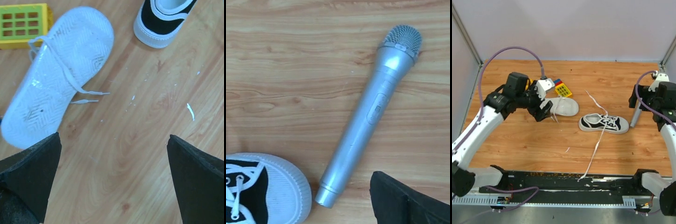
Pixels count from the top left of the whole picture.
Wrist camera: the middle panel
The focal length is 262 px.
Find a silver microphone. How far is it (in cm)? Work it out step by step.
Location: (366, 119)
Edge pixels: (315, 198), (412, 27)
Span in pixels = sqrt((412 - 315)^2 + (198 - 27)^2) = 197 px
Real span ≈ 23.2 cm
Distance from the camera = focal length * real span / span in pixels = 262 * 23.2 / 197 = 30.9 cm
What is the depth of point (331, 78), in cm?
34.9
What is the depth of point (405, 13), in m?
0.344
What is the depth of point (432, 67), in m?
0.333
